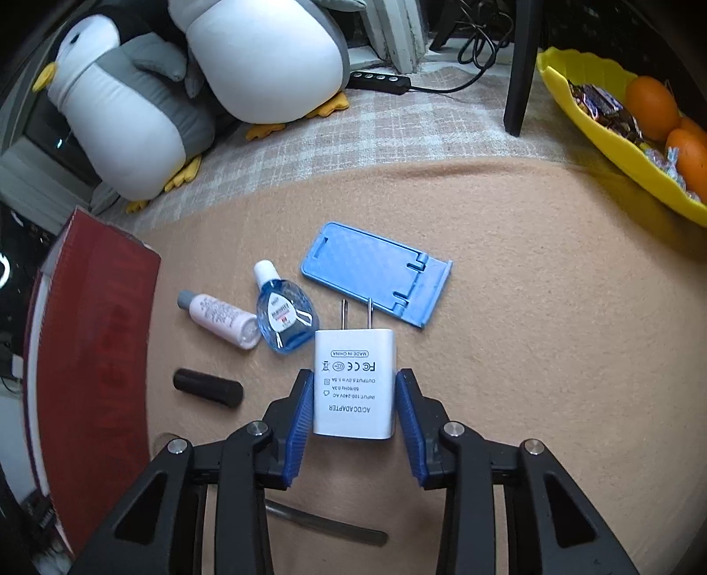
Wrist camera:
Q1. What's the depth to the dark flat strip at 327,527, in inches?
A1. About 4.4 inches.

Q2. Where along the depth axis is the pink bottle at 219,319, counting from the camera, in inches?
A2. I'd estimate 5.5 inches.

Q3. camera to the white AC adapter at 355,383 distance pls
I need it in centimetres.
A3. About 11.0 centimetres.

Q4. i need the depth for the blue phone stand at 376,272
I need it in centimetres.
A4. Depth: 14.1 centimetres.

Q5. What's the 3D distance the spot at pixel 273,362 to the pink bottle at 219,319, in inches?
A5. Roughly 1.6 inches.

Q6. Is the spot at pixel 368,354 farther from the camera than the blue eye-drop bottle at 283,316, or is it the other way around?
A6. That would be the blue eye-drop bottle at 283,316.

